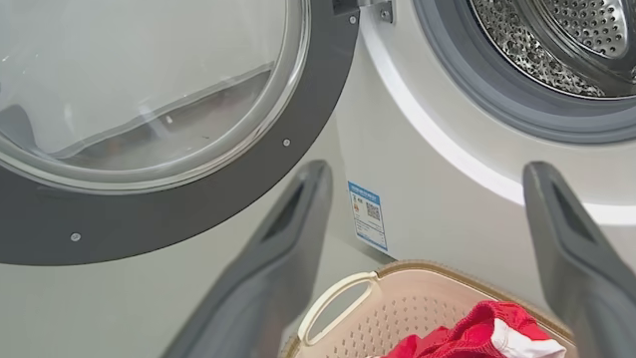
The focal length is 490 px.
- Depth reading at pixel (41,243)? Answer in cm. A rough figure will do.
- 43 cm.
- Depth estimate for pixel (216,117), please. Answer in cm. A rough figure will do.
- 43 cm.
- Camera distance of pixel (142,267)? Answer in cm. A rough figure will do.
- 83 cm.
- dist pixel (142,267) to pixel (41,243)? Answer in cm. A rough figure will do.
- 42 cm.
- Of pixel (581,232) and pixel (458,151), which sits deeper in the scene?
- Pixel (458,151).
